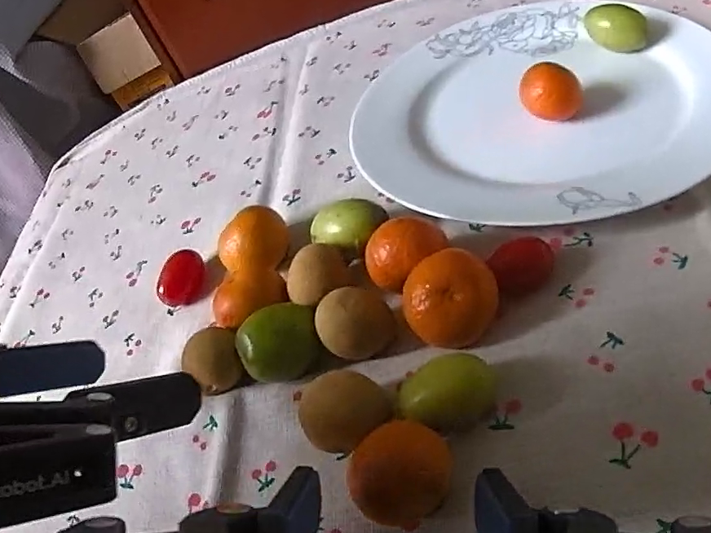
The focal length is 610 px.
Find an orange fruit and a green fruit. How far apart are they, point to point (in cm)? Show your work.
Orange fruit: at (399, 469), depth: about 16.7 cm
Green fruit: at (449, 393), depth: about 18.6 cm
Gap across the image: about 2.5 cm
Depth gap = 18.6 - 16.7 = 1.9 cm
Total distance = sqrt(gap across the image^2 + depth gap^2) = sqrt(2.5^2 + 1.9^2) = 3.1 cm
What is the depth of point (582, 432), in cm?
18.1
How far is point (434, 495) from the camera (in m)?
0.168
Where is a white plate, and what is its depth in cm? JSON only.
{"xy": [444, 138], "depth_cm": 29.1}
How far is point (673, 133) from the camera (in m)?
0.242
